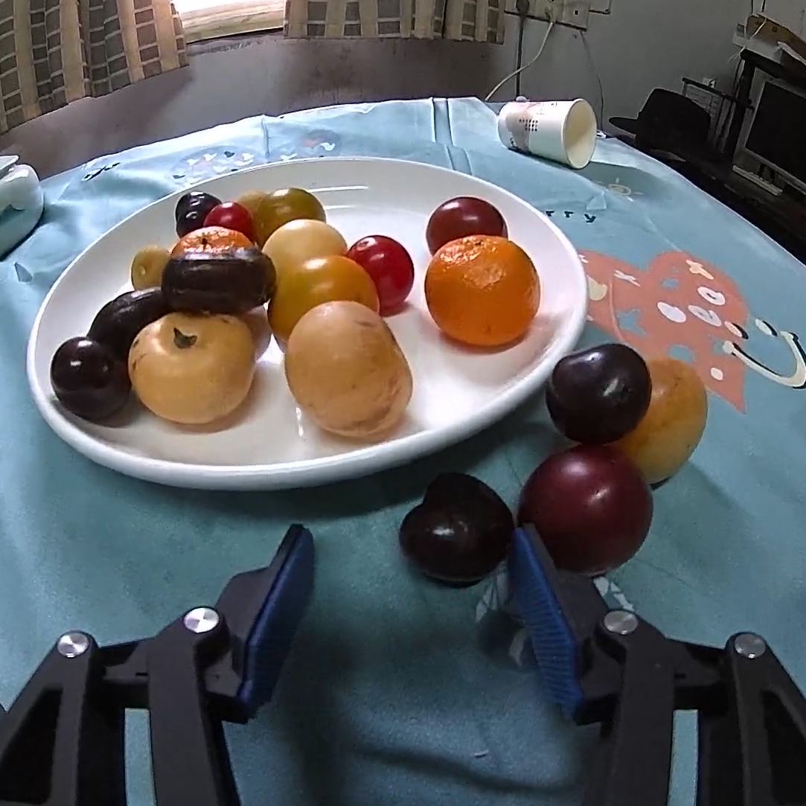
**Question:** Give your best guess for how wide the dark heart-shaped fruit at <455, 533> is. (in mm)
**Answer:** About 27 millimeters.

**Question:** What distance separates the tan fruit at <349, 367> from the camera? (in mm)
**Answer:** About 124 millimeters.

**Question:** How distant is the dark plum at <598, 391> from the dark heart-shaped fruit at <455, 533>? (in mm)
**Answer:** About 52 millimeters.

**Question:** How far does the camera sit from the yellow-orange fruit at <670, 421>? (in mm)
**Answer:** About 122 millimeters.

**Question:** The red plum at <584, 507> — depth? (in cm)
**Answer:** About 10.7 centimeters.

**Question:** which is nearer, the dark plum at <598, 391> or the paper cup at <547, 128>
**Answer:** The dark plum.

